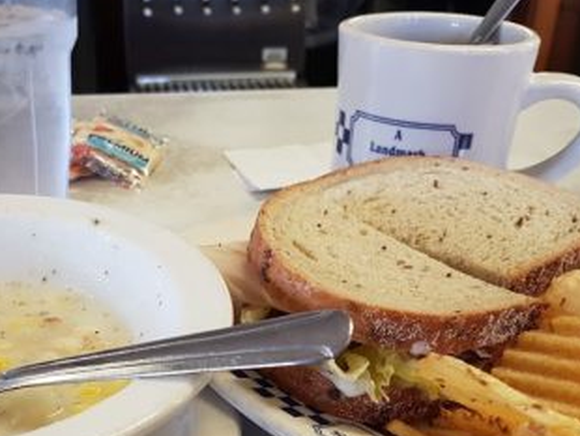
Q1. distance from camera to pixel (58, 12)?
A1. approximately 51.1 cm

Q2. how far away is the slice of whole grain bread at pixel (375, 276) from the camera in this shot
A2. approximately 42.7 cm

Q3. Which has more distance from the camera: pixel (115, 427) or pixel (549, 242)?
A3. pixel (549, 242)

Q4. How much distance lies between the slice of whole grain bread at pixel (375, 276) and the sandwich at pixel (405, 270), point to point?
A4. approximately 1.6 cm

